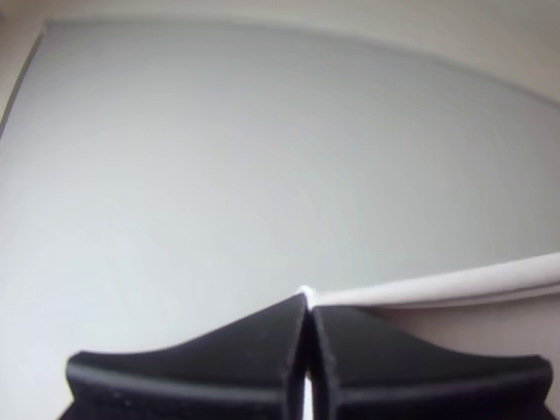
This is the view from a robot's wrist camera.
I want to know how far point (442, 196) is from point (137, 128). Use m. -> Around 0.725 meters.
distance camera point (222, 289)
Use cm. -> Around 67.9 centimeters.
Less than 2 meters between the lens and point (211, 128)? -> Yep.
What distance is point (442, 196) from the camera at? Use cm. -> Around 77.9 centimeters.
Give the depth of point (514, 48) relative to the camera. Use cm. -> Around 97.4 centimeters.
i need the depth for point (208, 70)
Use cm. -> Around 80.5 centimeters.
